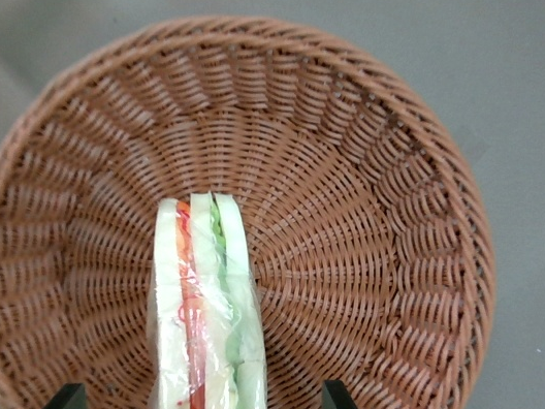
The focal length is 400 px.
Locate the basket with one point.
(393, 161)

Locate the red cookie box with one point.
Red cookie box not found.

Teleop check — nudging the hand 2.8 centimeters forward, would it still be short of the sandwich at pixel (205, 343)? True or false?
False.

